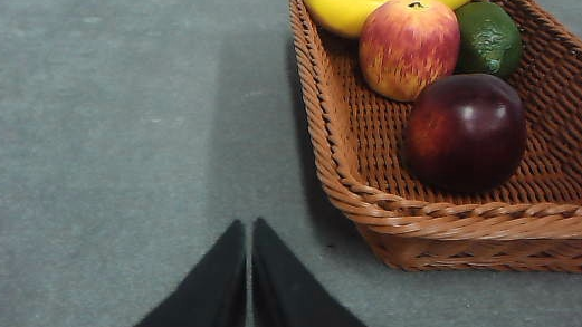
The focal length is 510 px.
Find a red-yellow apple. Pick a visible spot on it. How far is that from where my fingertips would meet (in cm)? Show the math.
Where the fingertips would meet: at (253, 234), depth ≈ 12.3 cm
Red-yellow apple: at (408, 47), depth ≈ 34.0 cm
Forward = object depth - fingertip depth = 34.0 - 12.3 = 21.7 cm
Right of the fingertips ≈ 10.5 cm
Down from the fingertips ≈ -7.3 cm
Distance = sqrt(forward^2 + right^2 + down^2) = sqrt(21.7^2 + 10.5^2 + (-7.3)^2) = 25.2 cm
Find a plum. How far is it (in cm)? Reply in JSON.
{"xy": [465, 130], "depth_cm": 26.4}
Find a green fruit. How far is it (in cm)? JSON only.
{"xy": [487, 37], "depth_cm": 36.5}
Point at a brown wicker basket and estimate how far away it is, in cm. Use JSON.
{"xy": [420, 224], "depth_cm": 20.5}
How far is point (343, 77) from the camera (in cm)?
40.2
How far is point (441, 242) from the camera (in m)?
0.23
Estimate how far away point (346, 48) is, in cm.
43.1
